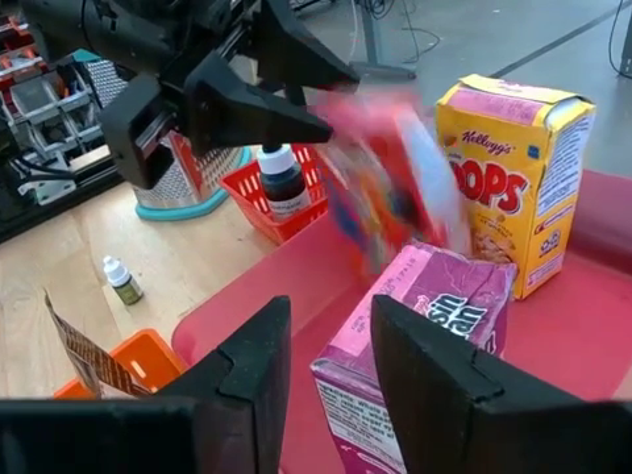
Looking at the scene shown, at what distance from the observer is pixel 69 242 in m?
0.48

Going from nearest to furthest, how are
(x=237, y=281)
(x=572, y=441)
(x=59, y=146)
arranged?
(x=572, y=441) → (x=237, y=281) → (x=59, y=146)

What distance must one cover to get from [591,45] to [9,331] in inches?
125.08

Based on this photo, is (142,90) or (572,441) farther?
(142,90)

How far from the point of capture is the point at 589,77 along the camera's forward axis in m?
2.32

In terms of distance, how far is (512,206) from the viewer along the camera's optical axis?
0.25 metres

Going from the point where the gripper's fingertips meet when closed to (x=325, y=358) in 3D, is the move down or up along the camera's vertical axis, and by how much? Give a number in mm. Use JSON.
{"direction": "down", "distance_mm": 20}

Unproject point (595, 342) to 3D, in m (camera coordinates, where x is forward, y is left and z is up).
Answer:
(0.260, -0.164, -0.062)

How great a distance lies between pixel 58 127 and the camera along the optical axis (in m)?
1.90

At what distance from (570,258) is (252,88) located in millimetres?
247

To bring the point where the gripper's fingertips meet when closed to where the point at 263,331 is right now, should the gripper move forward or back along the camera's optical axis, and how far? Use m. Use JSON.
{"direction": "back", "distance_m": 0.028}

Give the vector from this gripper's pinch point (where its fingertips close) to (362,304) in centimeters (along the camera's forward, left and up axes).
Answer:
(4.2, -1.3, -0.5)

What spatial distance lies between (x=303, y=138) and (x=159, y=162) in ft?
0.28

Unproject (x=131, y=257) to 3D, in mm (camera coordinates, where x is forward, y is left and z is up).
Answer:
(427, 191, -21)

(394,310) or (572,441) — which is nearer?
(572,441)

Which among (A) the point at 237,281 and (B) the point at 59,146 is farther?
(B) the point at 59,146

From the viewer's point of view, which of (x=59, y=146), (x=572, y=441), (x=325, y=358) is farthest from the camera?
(x=59, y=146)

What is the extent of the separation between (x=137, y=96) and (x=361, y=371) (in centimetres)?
16.5

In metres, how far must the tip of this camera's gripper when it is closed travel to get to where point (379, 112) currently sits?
0.14

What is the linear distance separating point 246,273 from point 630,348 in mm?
230

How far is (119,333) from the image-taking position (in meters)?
0.34

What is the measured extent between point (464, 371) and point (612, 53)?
3.08 meters

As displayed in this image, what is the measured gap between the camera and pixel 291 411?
0.847 feet

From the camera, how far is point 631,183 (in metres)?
0.26

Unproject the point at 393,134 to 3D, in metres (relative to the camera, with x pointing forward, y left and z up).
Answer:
(0.220, -0.039, 0.052)

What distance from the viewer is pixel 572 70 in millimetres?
2418

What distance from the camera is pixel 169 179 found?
44.5cm
